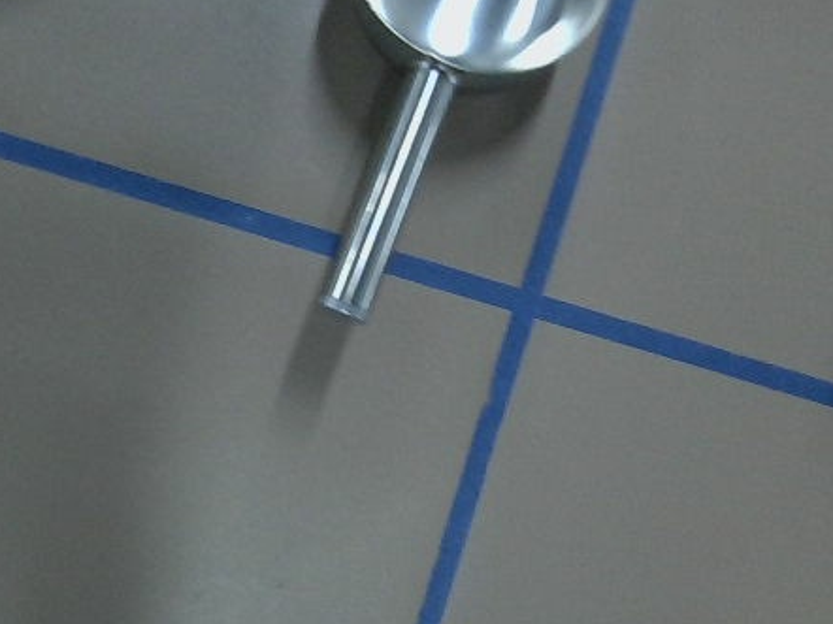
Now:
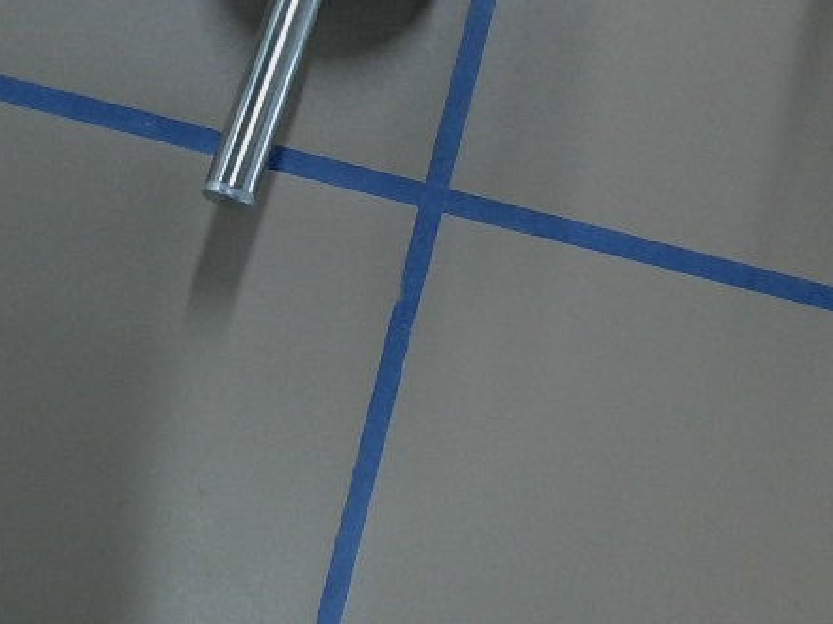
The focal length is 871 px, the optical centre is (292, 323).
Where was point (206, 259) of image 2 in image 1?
[300, 355]
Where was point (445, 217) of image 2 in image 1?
[537, 322]
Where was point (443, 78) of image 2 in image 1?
[542, 186]
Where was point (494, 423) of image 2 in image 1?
[576, 529]
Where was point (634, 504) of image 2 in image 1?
[708, 615]
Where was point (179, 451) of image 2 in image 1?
[264, 545]
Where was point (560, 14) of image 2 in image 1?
[660, 128]
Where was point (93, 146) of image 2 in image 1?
[193, 238]
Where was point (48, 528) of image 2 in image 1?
[129, 617]
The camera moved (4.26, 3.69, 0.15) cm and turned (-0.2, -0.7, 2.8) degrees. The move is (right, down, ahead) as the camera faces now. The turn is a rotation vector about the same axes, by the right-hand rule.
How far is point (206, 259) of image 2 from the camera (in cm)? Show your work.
Match in image 1: (300, 355)
Lens distortion: small
Without the rotation = (300, 355) rotated by (0.2, 0.7, -2.8) degrees = (312, 351)
Parallax in x = 312 − 206 = 106 px
Pixels from centre = 312 − 292 = 20 px
Depth = (focal length × move right − pixels from centre × move ahead) ÷ parallax = (871 × 4.26 − 20 × 0.15) ÷ 106 = (3710.46 − 3) ÷ 106 = 3707.46 ÷ 106 = 35.0 cm
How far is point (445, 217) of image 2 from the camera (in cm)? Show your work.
Match in image 1: (537, 322)
Lens distortion: small
Without the rotation = (537, 322) rotated by (0.2, 0.7, -2.8) degrees = (548, 307)
Parallax in x = 548 − 445 = 103 px
Pixels from centre = 548 − 292 = 256 px
Depth = (focal length × move right − pixels from centre × move ahead) ÷ parallax = (871 × 4.26 − 256 × 0.15) ÷ 103 = (3710.46 − 38.4) ÷ 103 = 3672.06 ÷ 103 = 35.7 cm
